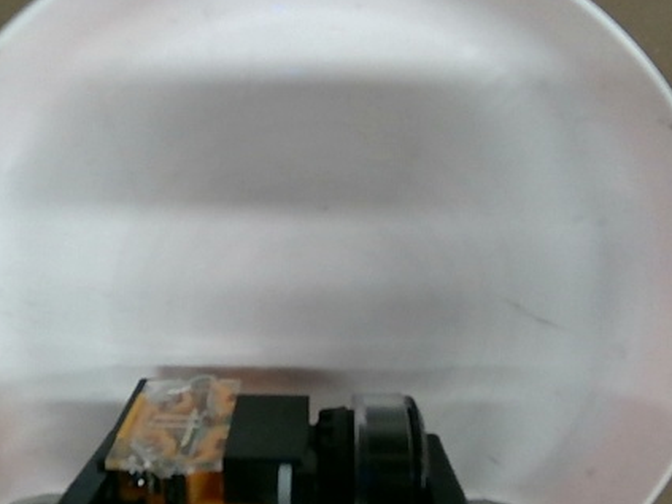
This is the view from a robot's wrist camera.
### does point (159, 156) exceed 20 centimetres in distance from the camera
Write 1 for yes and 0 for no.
0

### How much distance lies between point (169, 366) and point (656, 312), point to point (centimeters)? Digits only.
12.0

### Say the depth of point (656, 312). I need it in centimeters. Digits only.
14.9

